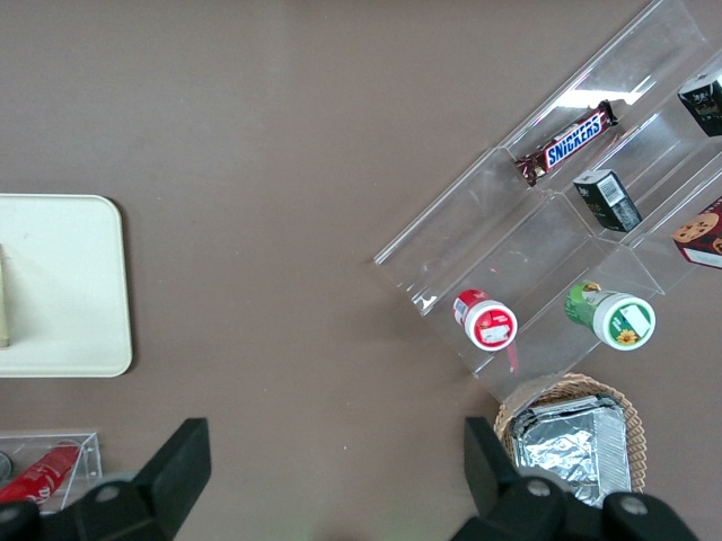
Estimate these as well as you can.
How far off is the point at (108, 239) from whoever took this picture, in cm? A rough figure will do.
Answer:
Roughly 61 centimetres.
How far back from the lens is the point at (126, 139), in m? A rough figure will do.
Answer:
0.60 metres from the camera.
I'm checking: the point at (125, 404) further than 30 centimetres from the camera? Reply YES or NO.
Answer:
YES
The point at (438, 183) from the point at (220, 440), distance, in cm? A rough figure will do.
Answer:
Around 49 centimetres.
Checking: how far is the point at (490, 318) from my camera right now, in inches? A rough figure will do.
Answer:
Roughly 17 inches from the viewpoint.
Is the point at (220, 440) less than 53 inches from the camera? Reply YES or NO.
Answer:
YES
